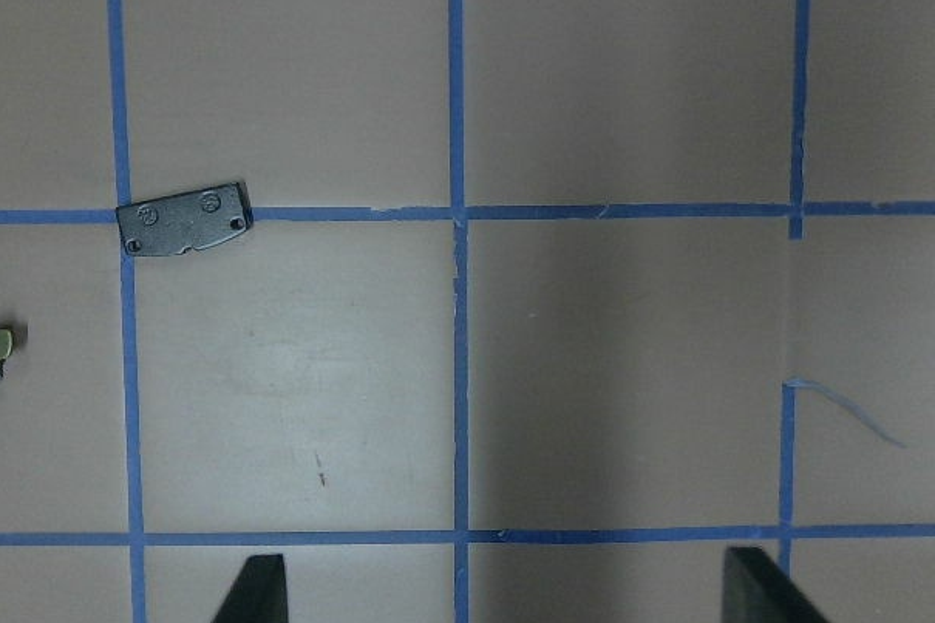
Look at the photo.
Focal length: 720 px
How far must the arm move sideways so the gripper is aligned with the pad plate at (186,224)?
Answer: 19.7 centimeters left.
Up-down offset from the TCP line to the pad plate, per the wrist camera?
Answer: 7.7 centimeters up.
How far away along the pointing direction is the pad plate from the gripper fingertips?
Answer: 35.5 centimeters.
